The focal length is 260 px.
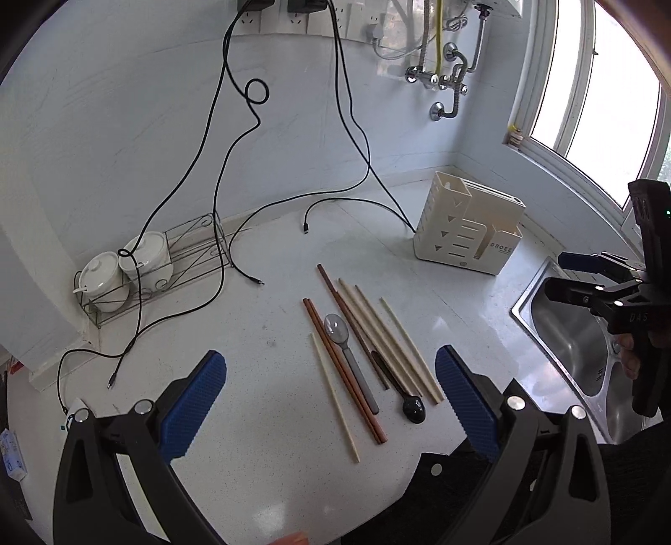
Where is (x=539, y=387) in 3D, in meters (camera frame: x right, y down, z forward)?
(0.378, 0.194, 0.325)

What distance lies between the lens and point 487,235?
460 millimetres

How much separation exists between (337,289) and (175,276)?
30.9 cm

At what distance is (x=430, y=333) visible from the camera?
39.5cm

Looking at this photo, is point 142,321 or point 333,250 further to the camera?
point 333,250

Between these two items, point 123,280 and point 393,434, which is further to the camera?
point 123,280

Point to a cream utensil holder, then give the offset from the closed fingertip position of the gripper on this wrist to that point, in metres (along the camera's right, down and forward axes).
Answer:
[469, 226], offset (0.256, -0.136, 0.293)

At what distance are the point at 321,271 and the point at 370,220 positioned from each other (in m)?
0.205

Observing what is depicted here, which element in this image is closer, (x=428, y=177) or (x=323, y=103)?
(x=323, y=103)

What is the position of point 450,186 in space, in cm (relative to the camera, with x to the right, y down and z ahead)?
(23.4, -18.7, 44.6)

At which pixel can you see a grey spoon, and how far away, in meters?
[342,335], 0.371 meters

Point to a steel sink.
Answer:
(578, 348)

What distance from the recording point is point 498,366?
1.168 ft

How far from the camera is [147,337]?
34.0 centimetres

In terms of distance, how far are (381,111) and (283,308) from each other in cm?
50.3

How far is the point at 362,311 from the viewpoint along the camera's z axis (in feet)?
1.346

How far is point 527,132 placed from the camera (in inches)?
22.69

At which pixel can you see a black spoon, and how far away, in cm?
(409,402), 31.1 cm

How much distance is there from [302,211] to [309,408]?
0.434 metres

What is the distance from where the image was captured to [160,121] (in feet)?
0.932

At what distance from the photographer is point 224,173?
1.399 feet
